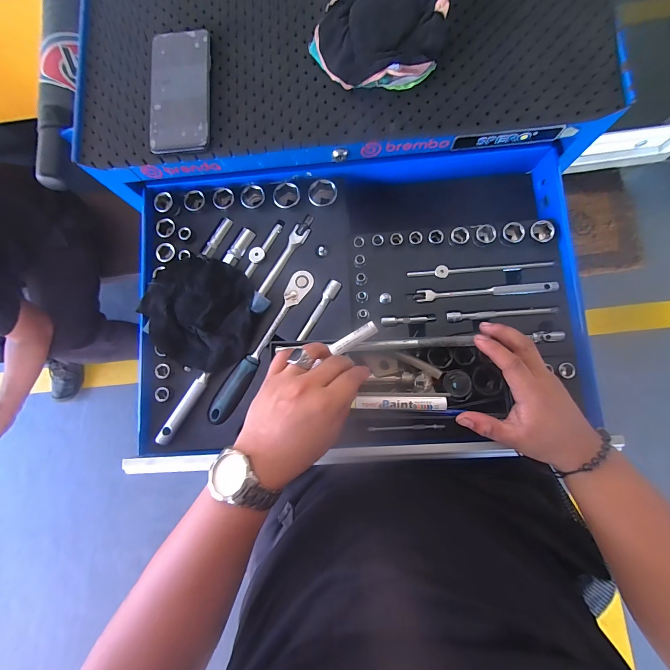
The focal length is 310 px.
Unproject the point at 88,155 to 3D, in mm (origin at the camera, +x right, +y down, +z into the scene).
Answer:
(-311, -227, 393)

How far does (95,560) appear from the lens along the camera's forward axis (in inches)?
55.83

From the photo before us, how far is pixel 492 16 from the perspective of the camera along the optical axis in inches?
14.99

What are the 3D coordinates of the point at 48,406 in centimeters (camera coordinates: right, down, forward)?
(-123.5, 30.6, 134.2)

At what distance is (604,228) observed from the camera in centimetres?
123.6

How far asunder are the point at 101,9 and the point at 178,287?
38.3 cm

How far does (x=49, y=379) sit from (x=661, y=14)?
295.2cm

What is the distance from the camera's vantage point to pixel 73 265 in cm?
84.8

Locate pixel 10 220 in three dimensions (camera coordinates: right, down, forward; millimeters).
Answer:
(-759, -269, 728)

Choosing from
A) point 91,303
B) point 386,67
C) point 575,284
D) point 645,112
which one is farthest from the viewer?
point 645,112

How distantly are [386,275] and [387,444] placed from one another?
0.229 meters

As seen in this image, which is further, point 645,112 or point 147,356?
point 645,112

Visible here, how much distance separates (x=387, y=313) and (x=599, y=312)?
2.572m

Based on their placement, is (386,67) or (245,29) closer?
(386,67)

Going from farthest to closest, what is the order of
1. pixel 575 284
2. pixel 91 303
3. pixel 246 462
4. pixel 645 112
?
pixel 645 112 > pixel 91 303 > pixel 575 284 > pixel 246 462

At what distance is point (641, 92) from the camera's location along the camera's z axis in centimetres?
147.7

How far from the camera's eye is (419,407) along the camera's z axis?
1.152 ft

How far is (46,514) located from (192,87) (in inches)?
73.07

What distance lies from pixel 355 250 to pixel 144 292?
30.0 cm

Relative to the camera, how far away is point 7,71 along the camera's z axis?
922 mm

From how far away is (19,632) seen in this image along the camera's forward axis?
4.399 feet

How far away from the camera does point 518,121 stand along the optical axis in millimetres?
366

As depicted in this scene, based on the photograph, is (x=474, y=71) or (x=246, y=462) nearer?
(x=246, y=462)
